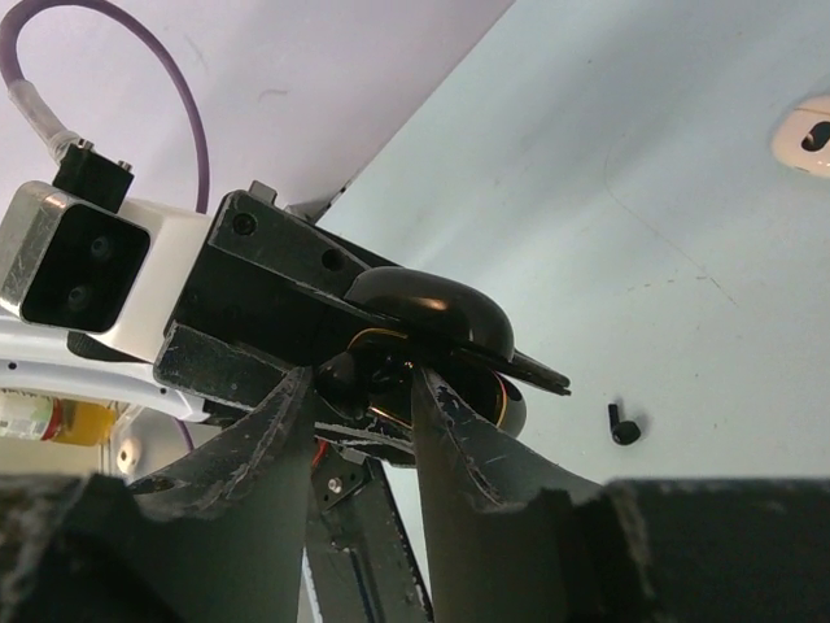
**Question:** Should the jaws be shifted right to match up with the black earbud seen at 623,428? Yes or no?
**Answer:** Yes.

